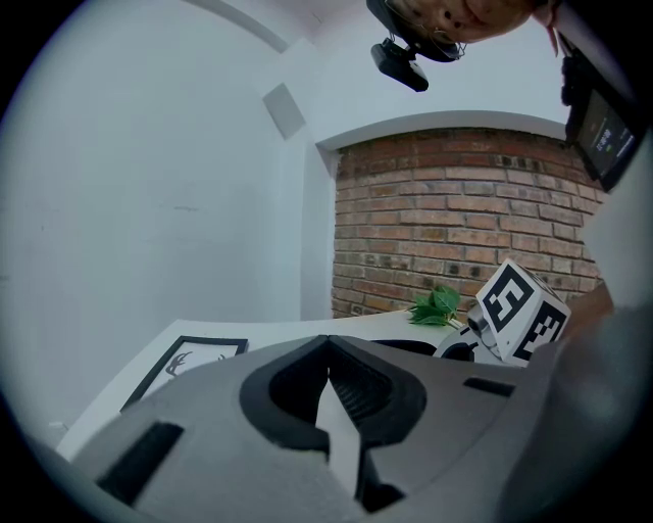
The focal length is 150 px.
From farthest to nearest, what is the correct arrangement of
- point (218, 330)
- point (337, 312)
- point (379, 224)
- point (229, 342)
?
point (337, 312) → point (379, 224) → point (218, 330) → point (229, 342)

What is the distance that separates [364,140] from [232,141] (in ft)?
1.76

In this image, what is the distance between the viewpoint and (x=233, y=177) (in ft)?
1.56

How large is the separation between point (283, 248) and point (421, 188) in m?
0.61

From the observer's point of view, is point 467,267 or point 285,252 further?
point 285,252

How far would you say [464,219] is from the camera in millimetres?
418

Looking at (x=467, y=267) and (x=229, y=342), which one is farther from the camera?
(x=467, y=267)

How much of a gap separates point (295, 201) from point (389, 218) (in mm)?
386

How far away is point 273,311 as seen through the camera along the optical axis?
673mm

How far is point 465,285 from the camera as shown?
0.43 m

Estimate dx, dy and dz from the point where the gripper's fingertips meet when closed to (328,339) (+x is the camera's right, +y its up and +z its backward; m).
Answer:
(-0.006, 0.000, 0.012)

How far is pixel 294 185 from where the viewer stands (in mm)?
598

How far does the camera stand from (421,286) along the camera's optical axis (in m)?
0.52

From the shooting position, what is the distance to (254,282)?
1.944ft

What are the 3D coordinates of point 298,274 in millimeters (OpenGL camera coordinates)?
(-109, -54, -611)

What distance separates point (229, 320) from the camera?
506 millimetres

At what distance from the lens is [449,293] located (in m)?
0.34

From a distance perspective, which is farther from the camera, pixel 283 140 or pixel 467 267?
pixel 283 140

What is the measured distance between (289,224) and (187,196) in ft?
1.26

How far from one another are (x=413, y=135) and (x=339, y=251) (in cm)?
61.6

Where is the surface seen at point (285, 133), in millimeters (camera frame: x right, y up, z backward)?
(-192, 610, -599)

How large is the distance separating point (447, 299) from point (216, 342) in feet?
1.79

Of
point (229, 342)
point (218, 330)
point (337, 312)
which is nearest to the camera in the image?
point (229, 342)

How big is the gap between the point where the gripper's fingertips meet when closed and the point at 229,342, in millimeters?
275

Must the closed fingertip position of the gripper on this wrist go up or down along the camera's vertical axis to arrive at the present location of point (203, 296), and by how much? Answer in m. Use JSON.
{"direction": "down", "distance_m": 0.068}

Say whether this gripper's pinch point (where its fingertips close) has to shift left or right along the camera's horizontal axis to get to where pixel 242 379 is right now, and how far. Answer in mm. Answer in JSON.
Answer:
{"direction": "left", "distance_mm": 42}

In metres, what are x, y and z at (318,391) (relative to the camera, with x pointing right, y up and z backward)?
(-0.004, -0.087, -0.084)
